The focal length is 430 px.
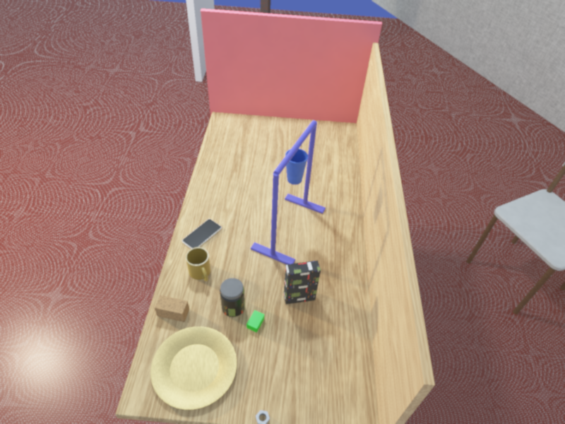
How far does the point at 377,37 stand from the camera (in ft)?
5.693

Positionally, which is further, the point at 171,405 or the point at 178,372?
the point at 178,372

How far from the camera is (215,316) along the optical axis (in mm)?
1326

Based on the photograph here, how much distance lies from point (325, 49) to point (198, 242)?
0.955 metres

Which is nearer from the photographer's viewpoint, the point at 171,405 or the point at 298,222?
the point at 171,405

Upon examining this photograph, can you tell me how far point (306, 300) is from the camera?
136.9cm

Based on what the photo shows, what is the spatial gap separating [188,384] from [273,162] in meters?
0.964

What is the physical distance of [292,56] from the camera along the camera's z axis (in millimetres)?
1821

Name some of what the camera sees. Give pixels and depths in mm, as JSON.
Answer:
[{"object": "box", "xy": [301, 282], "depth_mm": 1284}, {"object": "block", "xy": [255, 321], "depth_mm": 1292}, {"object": "mug", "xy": [197, 258], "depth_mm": 1443}, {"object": "phone", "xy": [202, 234], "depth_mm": 1533}]

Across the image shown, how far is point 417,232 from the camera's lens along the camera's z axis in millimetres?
2790

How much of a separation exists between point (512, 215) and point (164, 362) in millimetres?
1930

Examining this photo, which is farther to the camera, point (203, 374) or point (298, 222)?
point (298, 222)

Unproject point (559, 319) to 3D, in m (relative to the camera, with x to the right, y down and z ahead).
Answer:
(1.544, 0.600, 2.395)

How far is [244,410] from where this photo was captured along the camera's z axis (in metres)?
1.143

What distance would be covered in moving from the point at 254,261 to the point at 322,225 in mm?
300

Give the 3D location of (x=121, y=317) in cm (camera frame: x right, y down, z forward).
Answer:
(-86.0, 56.3, 229.3)

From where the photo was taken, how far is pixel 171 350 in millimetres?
1236

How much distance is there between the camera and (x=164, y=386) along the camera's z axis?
1165 millimetres
